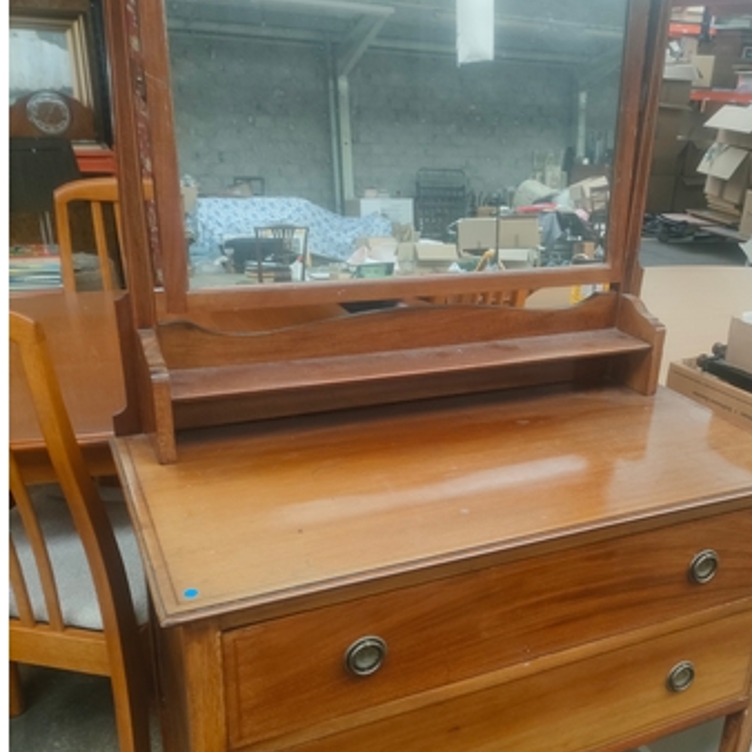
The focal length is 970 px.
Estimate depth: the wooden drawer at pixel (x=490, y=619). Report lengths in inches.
53.0

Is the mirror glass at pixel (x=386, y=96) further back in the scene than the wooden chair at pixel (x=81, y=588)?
no

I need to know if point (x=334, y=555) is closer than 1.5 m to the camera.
yes

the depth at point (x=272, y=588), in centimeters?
116.4

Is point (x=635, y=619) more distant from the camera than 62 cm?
yes

